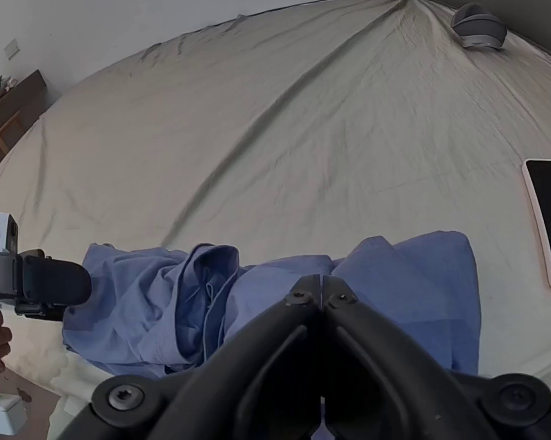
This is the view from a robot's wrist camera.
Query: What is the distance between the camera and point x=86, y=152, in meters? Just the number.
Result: 0.576
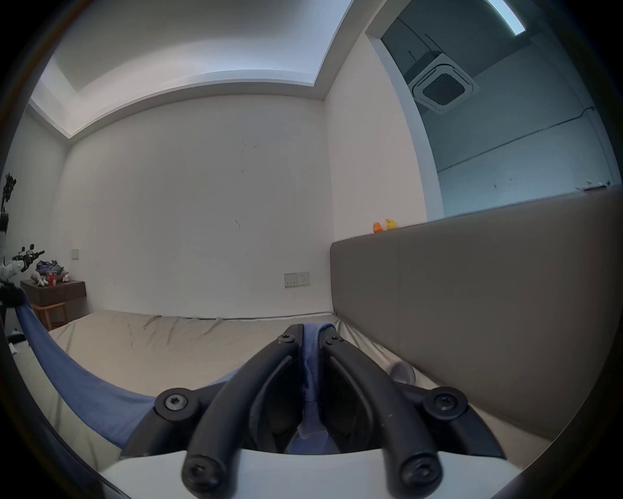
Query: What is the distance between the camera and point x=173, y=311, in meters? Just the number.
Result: 1.021
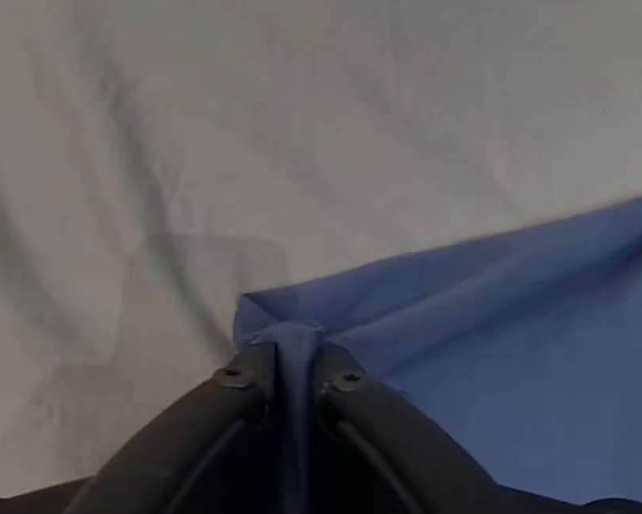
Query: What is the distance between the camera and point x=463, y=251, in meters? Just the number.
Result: 0.146
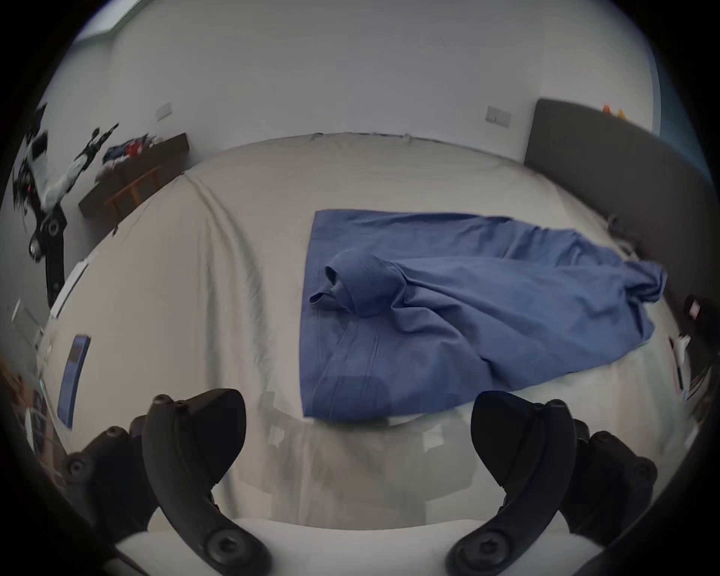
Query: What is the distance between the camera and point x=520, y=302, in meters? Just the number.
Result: 0.171
